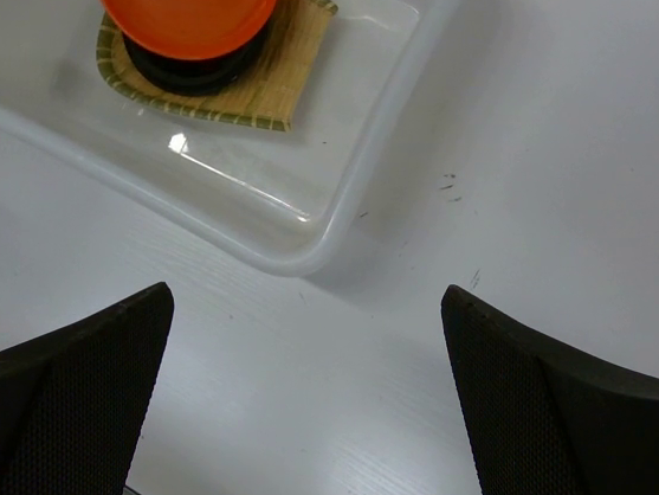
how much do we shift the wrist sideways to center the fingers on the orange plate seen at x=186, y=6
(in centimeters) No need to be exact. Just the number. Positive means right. -11
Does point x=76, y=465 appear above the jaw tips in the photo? no
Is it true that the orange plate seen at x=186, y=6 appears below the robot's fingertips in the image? no
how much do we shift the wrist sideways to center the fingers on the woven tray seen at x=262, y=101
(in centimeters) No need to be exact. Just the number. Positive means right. -5
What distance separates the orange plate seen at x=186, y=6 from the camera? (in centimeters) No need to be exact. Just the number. 39
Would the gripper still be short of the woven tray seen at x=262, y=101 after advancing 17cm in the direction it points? yes
